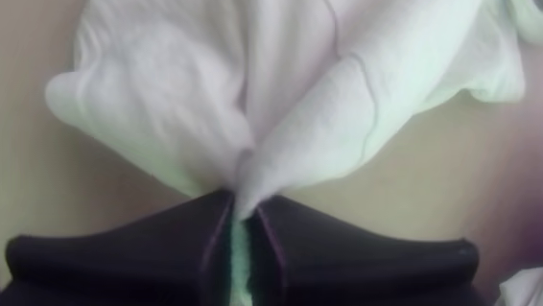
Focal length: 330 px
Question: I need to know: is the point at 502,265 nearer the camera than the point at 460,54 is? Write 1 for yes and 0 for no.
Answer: 0

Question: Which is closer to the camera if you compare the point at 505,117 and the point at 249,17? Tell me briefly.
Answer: That's the point at 249,17.

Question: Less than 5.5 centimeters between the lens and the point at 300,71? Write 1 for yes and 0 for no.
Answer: 0

